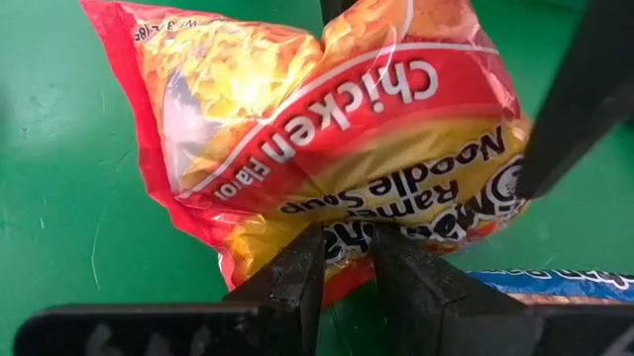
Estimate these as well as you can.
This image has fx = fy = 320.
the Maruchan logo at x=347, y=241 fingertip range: 0.01 m
